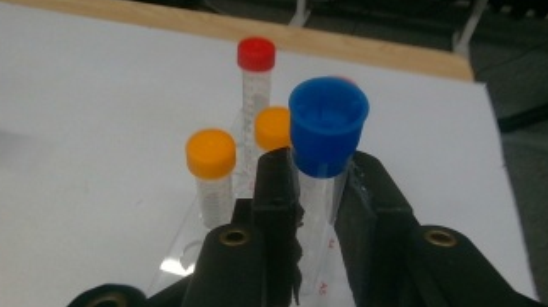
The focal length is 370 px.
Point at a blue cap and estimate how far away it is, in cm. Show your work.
Pixel: (328, 100)
Opposite edges: (290, 127), (362, 127)
Span in the image = 362 - 290 = 72 px
Physical span: about 1.2 cm
Depth = focal length * physical span / span in the image = 370 * 1.2 / 72 = 6.2 cm
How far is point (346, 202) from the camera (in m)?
0.089
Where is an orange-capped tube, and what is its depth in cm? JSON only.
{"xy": [211, 143], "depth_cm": 15.3}
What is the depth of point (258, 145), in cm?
16.6
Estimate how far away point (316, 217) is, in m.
0.083
